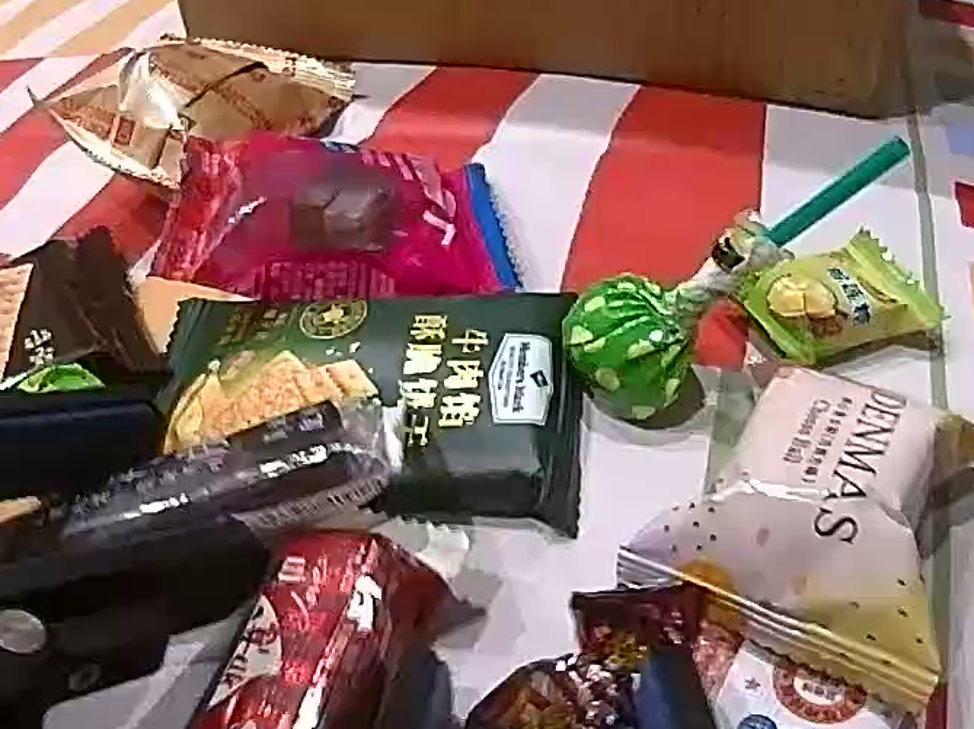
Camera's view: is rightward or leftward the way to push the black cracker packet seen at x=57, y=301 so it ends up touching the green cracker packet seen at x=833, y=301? rightward
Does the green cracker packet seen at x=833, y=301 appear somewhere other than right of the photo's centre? no
